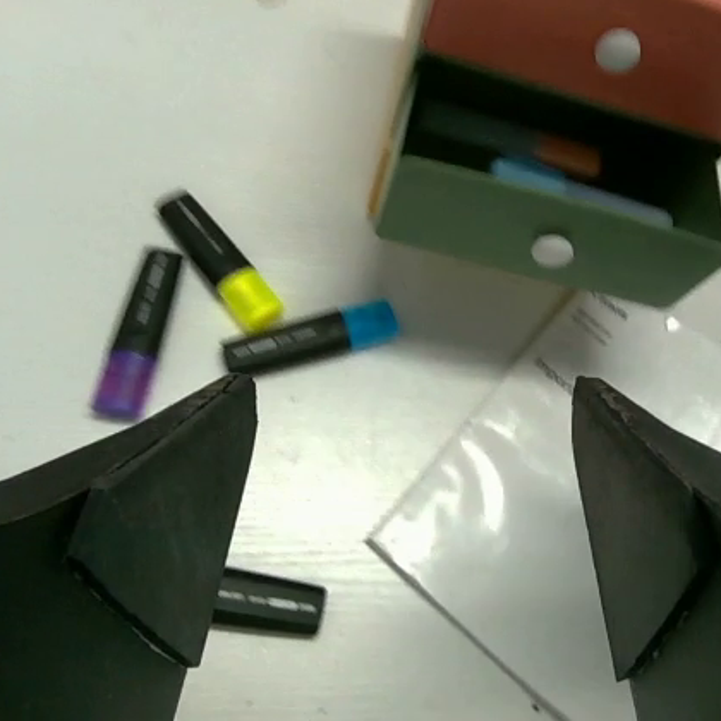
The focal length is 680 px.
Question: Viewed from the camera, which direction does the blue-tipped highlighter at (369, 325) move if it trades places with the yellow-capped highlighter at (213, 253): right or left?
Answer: Left

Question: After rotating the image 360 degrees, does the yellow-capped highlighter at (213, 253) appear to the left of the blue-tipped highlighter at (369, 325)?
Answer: Yes

